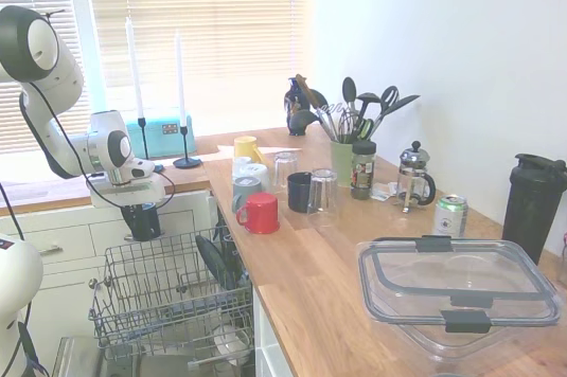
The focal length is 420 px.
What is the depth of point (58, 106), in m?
0.780
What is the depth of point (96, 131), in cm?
95.9
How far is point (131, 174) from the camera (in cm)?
106.0
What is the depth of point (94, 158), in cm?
94.3
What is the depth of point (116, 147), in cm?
94.9
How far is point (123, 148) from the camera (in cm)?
97.7
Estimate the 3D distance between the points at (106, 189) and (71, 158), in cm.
18.3
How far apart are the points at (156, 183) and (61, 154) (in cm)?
24.3
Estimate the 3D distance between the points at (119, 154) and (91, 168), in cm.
7.4
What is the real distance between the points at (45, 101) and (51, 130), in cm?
13.3
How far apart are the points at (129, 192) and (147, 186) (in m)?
0.053
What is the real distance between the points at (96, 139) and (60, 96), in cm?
19.0
